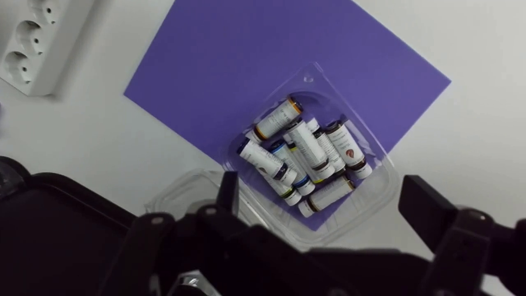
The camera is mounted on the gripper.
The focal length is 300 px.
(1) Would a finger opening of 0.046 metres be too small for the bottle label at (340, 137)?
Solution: no
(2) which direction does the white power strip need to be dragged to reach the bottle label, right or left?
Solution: right
